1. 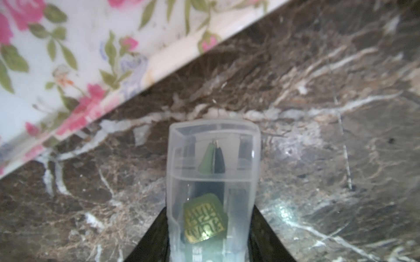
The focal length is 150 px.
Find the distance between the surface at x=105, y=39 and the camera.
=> roughly 6.1 centimetres
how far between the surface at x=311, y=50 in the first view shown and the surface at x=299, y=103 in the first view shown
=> roughly 2.2 centimetres
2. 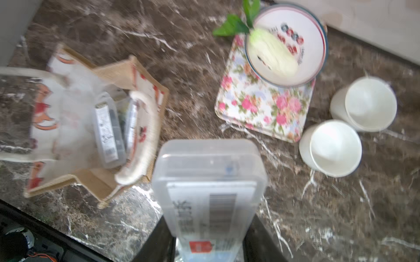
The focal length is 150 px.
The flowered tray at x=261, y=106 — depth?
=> roughly 36.5 centimetres
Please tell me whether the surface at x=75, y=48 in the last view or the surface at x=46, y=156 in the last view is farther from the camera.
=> the surface at x=75, y=48 in the last view
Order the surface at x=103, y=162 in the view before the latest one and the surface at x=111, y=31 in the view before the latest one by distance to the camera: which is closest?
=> the surface at x=111, y=31 in the view before the latest one
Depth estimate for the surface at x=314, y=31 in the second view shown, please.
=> roughly 36.1 centimetres
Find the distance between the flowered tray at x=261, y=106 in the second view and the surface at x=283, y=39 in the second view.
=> roughly 17.0 centimetres
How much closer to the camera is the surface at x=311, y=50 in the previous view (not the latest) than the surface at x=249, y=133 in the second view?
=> 29.9 centimetres
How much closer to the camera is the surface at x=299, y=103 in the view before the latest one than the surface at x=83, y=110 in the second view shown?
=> 19.3 centimetres
